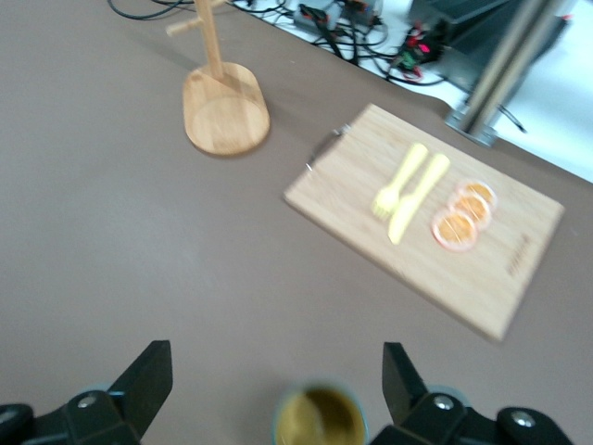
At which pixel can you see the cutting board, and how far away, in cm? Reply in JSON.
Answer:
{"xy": [482, 279], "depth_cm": 46.0}

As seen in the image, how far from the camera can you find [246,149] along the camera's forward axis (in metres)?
0.567

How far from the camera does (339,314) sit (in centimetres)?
44.9

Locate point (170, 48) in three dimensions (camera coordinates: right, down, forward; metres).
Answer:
(-0.253, -0.348, 0.697)

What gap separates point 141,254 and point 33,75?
44.8 centimetres

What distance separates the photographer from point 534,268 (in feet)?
1.584

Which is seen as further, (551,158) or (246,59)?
(246,59)

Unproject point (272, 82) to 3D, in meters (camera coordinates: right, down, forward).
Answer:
(-0.049, -0.262, 0.655)

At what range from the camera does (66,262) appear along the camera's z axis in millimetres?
475

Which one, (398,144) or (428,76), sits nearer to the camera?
(398,144)

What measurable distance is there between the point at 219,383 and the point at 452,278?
0.313m

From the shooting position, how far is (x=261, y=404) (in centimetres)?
39.8

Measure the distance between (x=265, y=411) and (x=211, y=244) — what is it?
22.1 centimetres

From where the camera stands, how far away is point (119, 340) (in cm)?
42.8

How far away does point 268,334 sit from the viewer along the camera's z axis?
436 mm

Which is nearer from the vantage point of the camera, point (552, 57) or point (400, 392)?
point (400, 392)

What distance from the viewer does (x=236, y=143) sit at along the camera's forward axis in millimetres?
570

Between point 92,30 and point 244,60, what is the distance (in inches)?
12.80
